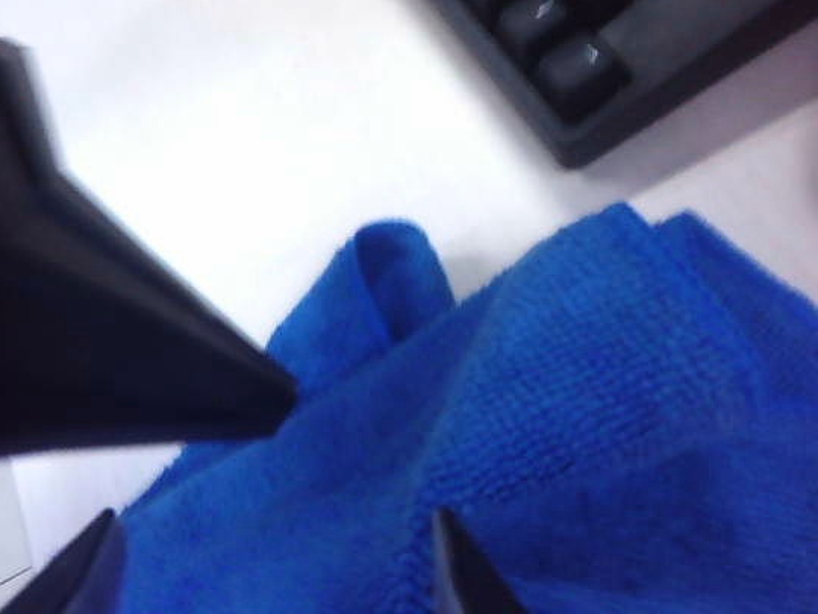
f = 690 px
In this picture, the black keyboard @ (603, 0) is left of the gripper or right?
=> Right, judging by the image.
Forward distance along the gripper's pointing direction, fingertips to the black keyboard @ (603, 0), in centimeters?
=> 12.9 cm from the fingertips.
